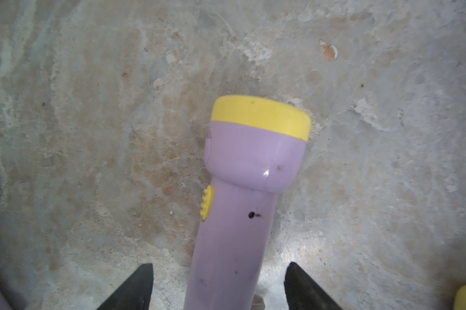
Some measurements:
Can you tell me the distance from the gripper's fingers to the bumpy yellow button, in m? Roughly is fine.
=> 0.04
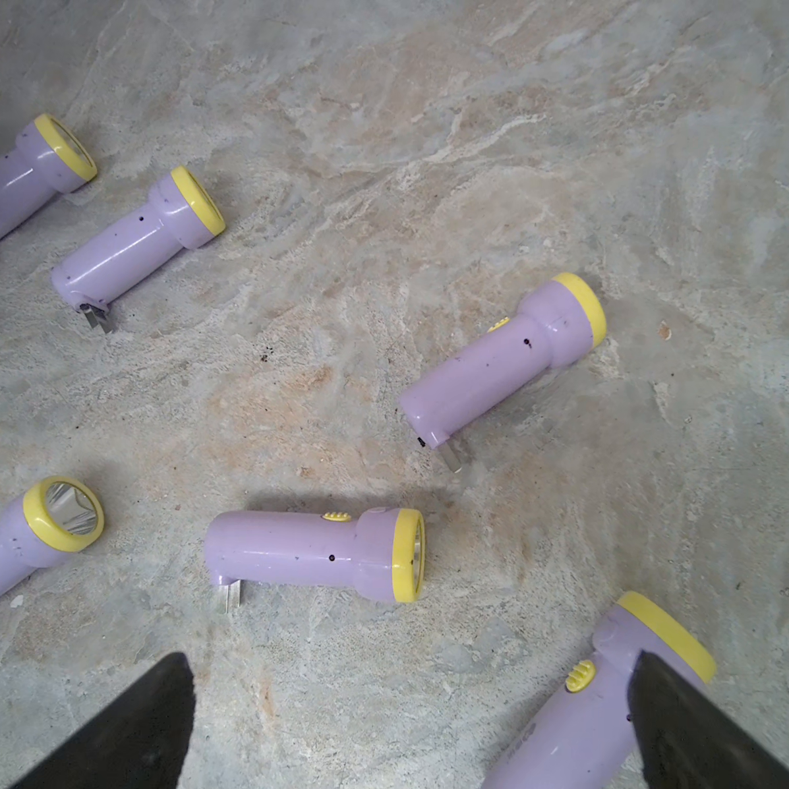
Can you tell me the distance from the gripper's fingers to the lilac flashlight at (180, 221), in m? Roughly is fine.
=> 0.33
